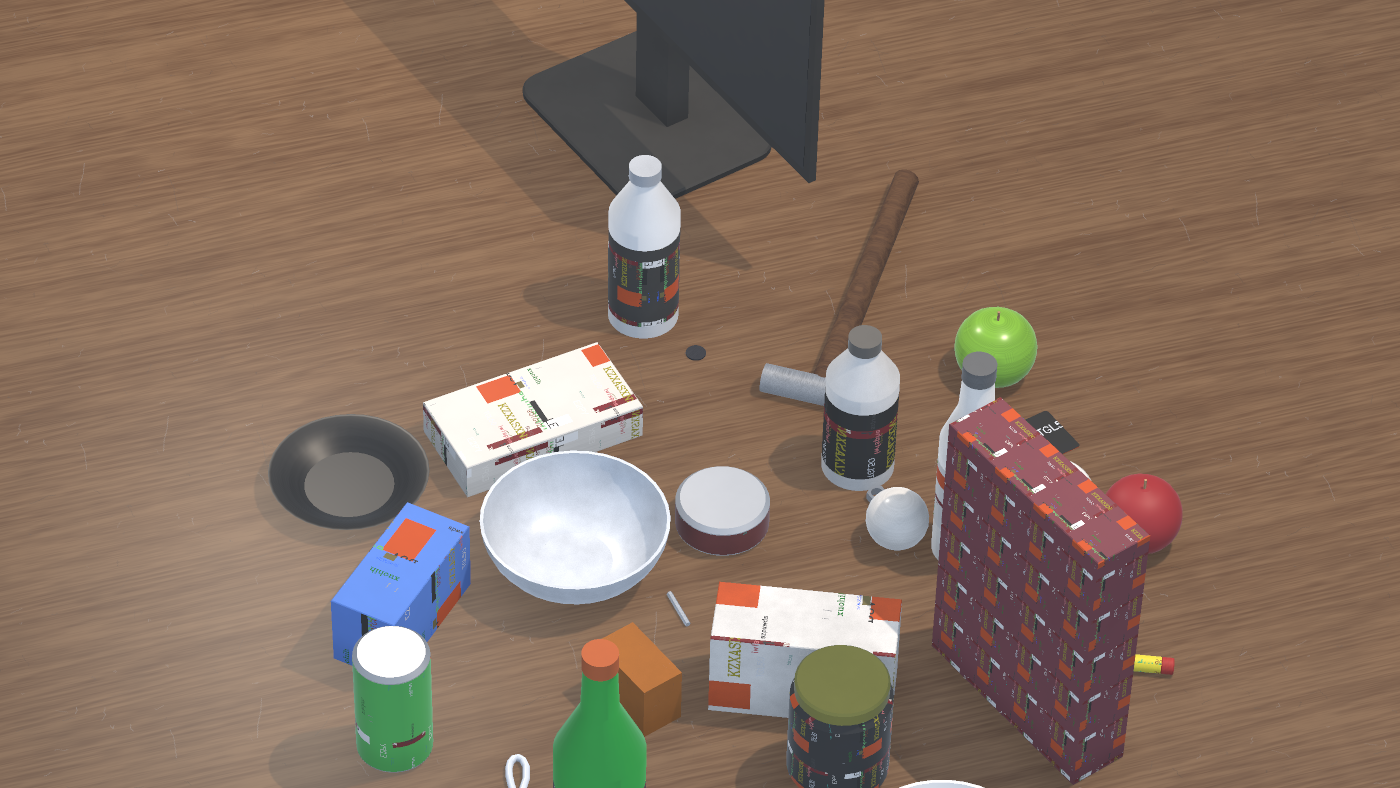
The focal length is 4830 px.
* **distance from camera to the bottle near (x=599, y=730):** 12.7 ft.
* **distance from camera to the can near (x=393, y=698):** 13.3 ft.
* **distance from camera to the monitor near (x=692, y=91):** 15.6 ft.
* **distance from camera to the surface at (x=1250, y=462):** 14.5 ft.
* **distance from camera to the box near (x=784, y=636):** 13.6 ft.
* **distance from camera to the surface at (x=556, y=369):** 14.5 ft.
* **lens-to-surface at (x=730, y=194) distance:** 15.3 ft.
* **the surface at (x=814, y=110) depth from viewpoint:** 14.5 ft.
